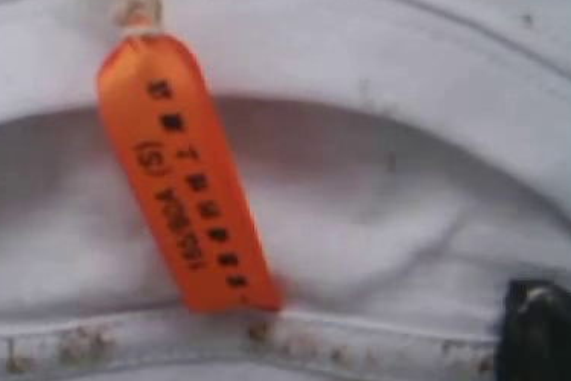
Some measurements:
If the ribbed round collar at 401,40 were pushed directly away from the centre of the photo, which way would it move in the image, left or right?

Right

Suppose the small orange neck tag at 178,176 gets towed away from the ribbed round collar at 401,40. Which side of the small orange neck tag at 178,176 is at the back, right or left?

Right

